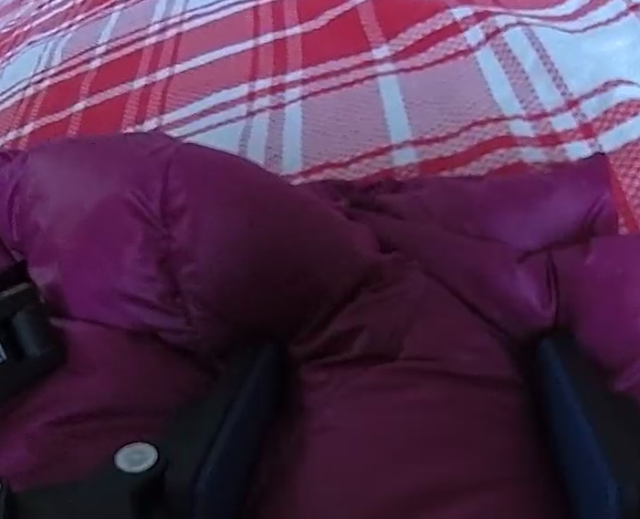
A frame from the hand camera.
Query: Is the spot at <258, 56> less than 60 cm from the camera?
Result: yes
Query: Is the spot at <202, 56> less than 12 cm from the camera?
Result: no
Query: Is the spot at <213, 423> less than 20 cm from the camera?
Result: yes
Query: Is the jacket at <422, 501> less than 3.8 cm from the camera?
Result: no
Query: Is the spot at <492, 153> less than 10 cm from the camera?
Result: no
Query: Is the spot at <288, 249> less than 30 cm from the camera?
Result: yes
